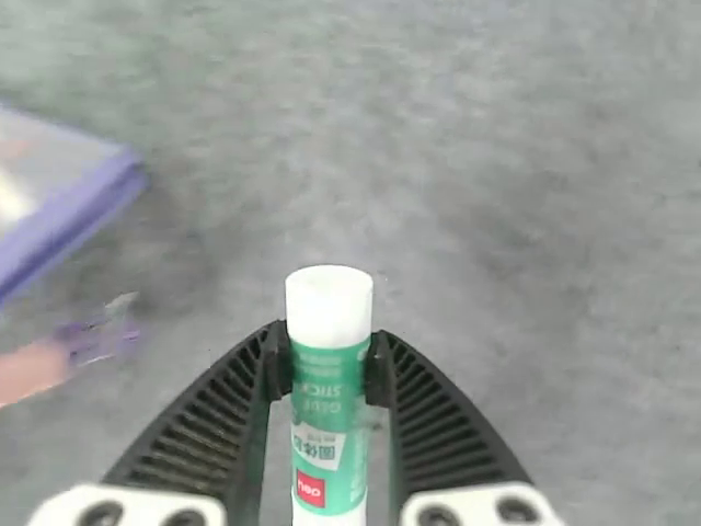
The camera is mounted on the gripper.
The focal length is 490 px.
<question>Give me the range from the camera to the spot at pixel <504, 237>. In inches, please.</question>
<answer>The camera is 12.1 in from the spot at pixel <504, 237>.</answer>
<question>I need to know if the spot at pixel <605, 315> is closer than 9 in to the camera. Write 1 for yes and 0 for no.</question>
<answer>0</answer>
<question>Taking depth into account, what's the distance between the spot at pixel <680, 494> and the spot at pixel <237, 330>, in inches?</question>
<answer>The distance is about 11.8 in.</answer>
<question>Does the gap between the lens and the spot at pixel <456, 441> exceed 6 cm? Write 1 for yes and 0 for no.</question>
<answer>1</answer>
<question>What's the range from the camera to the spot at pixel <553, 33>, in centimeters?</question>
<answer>Approximately 31.4 cm.</answer>
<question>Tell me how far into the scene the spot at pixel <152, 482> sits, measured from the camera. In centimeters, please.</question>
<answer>It's 7.8 cm away.</answer>
